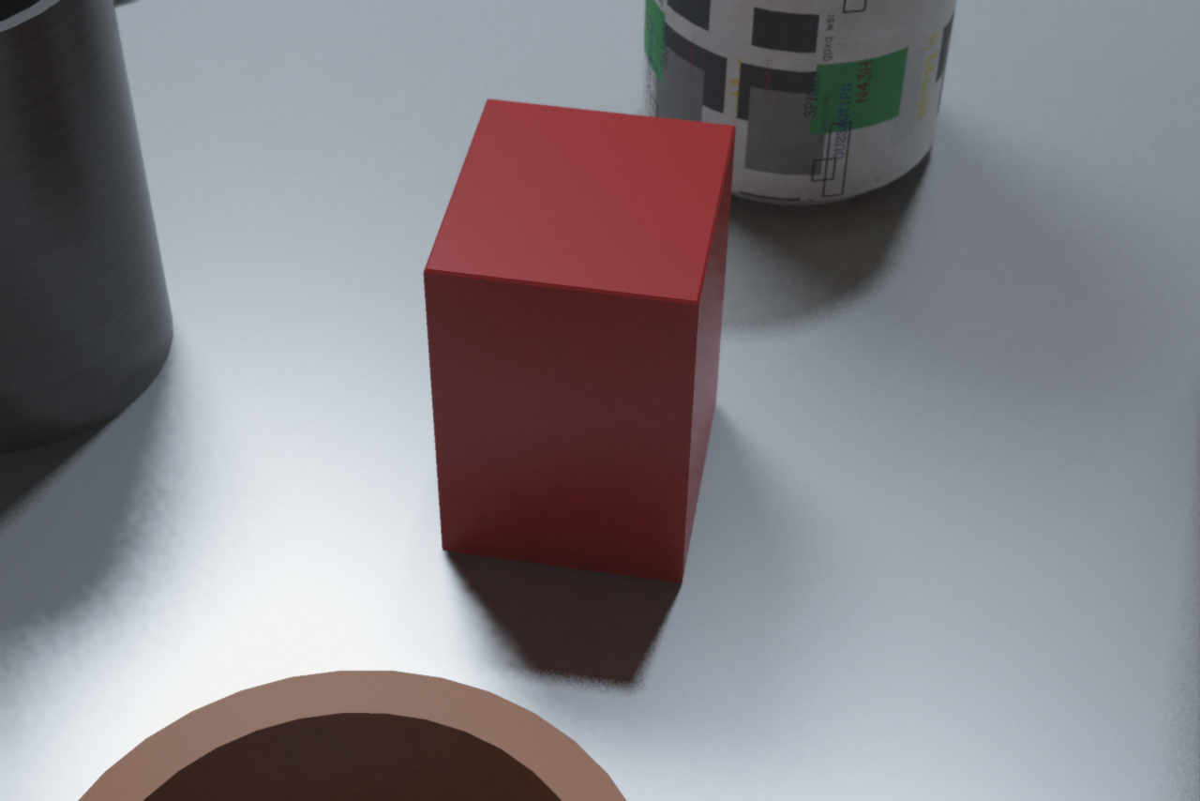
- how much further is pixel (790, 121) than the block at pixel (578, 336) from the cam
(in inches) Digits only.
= 4.1
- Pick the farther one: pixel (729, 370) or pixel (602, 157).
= pixel (729, 370)
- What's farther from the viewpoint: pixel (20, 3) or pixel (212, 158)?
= pixel (212, 158)
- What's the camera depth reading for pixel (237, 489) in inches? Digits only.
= 15.9
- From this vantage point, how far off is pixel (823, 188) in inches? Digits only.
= 18.3
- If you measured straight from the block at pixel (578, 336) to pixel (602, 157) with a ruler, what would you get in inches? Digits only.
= 1.6
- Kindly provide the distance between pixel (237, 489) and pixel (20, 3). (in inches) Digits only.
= 4.4
